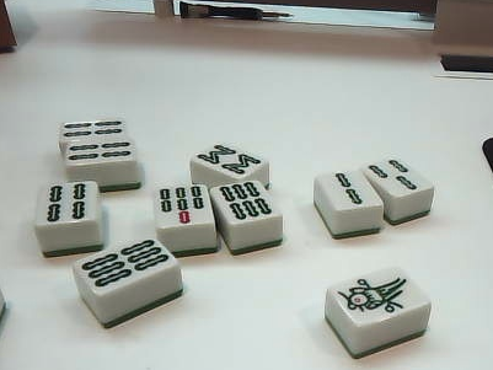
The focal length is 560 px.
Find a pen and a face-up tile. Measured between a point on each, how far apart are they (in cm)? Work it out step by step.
Pen: at (231, 10), depth ≈ 68.9 cm
Face-up tile: at (378, 310), depth ≈ 26.3 cm
Difference in the image plane ≈ 35.2 cm
Depth difference = 68.9 - 26.3 = 42.6 cm
Distance = √(difference in the image plane² + depth difference²) = √(35.2² + 42.6²) = 55.3 cm
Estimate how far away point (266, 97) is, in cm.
50.6
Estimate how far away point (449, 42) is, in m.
0.653
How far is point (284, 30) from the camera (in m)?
0.664
